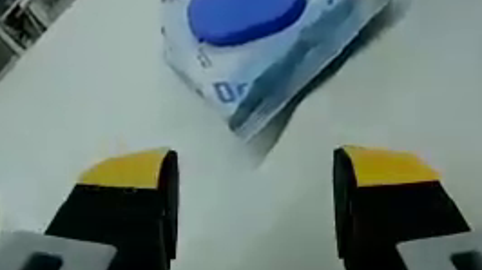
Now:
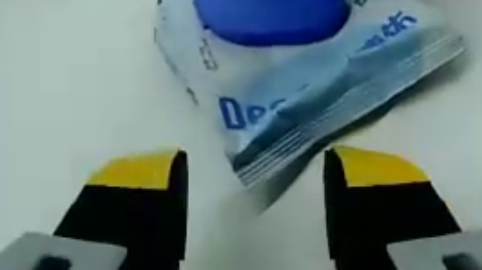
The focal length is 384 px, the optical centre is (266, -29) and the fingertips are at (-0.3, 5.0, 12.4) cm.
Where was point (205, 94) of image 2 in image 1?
[206, 85]
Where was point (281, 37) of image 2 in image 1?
[257, 29]
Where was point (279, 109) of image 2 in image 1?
[257, 78]
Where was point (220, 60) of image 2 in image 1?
[213, 59]
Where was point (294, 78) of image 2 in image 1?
[268, 57]
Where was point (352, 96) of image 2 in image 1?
[311, 57]
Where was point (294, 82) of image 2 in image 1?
[269, 59]
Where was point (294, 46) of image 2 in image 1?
[269, 35]
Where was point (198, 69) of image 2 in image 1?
[197, 69]
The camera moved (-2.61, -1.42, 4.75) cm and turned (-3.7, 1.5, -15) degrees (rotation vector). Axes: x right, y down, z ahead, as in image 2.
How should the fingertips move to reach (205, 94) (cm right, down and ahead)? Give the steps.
Same point in image 1: (206, 85)
Lens distortion: small
Corrected for the turn = (206, 85) rotated by (3.7, -1.5, 15) degrees = (173, 39)
Parallax in y = 39 - 94 = -55 px
Pixels from centre = 39 - (-29) = 68 px
Depth = (focal length × move down - pixels from centre × move ahead) / parallax = (384 × (-1.42) - 68 × 4.75) / (-55) = (-545.28 - 323) / (-55) = -868.28 / (-55) = 15.8 cm
Right of the camera ≈ -2.6 cm
Down from the camera ≈ 5.3 cm
From the fingertips = (right, down, depth) - fingertips = (-2.6, 5.3, 15.8) - (-0.3, 5.0, 12.4) = (-2.3, 0.3, 3.4) cm
Is that point where the fingertips would close? no
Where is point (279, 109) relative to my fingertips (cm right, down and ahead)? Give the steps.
Same point in image 1: (257, 78)
Lens distortion: small
Corrected for the turn = (257, 78) rotated by (3.7, -1.5, 15) degrees = (223, 45)
Parallax in y = 45 - 109 = -64 px
Pixels from centre = 45 - (-29) = 74 px
Depth = (focal length × move down - pixels from centre × move ahead) / parallax = (384 × (-1.42) - 74 × 4.75) / (-64) = (-545.28 - 351.5) / (-64) = -896.78 / (-64) = 14.0 cm
Right of the camera ≈ 0.5 cm
Down from the camera ≈ 5.3 cm
From the fingertips = (right, down, depth) - fingertips = (0.5, 5.3, 14.0) - (-0.3, 5.0, 12.4) = (0.8, 0.3, 1.6) cm
Is that point where the fingertips would close? no
